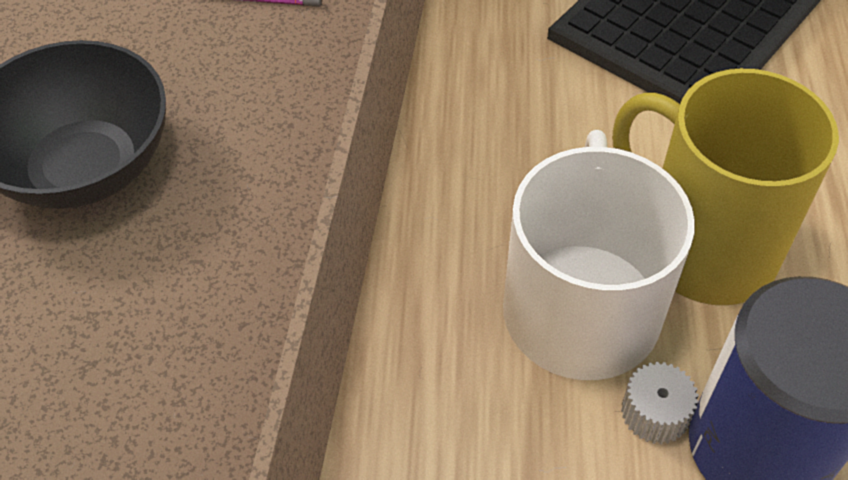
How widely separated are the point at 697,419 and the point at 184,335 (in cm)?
28.0

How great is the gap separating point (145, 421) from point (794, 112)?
384mm

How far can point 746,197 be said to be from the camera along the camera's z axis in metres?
0.515

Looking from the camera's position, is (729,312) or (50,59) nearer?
(729,312)

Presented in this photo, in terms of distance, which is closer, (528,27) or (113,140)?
(113,140)

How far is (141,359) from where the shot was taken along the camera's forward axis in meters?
0.571

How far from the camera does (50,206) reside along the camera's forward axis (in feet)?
1.962

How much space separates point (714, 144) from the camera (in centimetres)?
59.7

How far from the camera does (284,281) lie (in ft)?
1.972

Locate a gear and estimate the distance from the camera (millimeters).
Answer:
(659, 403), 532 millimeters

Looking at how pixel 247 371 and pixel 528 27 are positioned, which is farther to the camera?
pixel 528 27

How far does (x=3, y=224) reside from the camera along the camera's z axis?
2.055ft

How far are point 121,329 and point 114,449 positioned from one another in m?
0.073

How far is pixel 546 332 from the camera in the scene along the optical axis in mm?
541

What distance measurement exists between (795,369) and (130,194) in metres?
0.401

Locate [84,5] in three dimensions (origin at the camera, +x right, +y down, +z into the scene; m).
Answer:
(-0.243, -0.168, 0.741)

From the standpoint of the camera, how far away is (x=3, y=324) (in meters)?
0.585

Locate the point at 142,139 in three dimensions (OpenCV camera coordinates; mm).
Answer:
(-177, -63, 651)

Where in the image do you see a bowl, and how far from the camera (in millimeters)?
[76, 122], 668 millimeters
